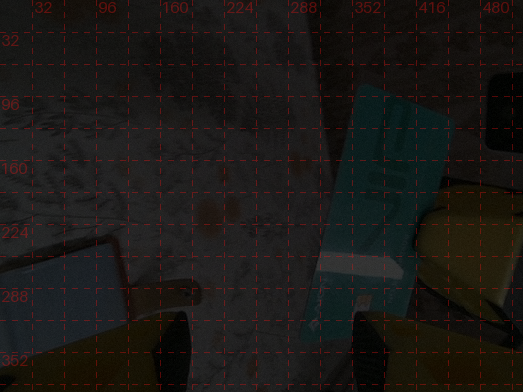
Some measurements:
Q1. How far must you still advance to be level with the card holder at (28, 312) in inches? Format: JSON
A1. {"value_in": 3.8}

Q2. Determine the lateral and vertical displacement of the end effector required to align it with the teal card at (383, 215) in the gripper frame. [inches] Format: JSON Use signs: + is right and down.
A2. {"right_in": 1.6, "down_in": -0.1}

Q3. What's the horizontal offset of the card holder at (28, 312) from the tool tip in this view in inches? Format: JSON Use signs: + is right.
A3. {"right_in": -5.3}

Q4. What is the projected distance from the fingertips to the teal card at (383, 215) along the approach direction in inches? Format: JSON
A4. {"value_in": 2.0}

